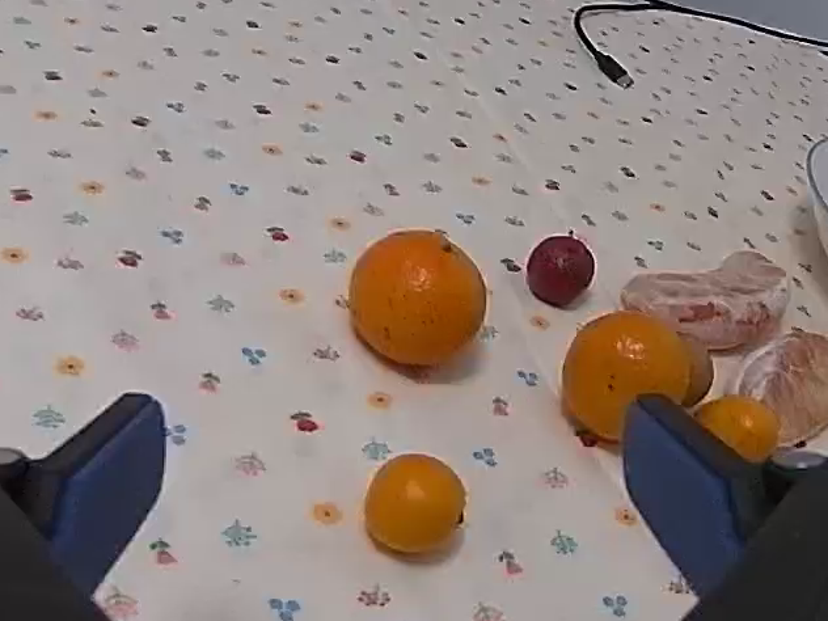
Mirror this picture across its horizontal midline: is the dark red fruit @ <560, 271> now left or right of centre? Right.
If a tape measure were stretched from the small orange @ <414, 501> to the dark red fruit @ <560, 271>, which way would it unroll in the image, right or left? Right.
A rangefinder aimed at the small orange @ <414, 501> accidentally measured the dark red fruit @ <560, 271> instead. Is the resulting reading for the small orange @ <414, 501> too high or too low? Too high.
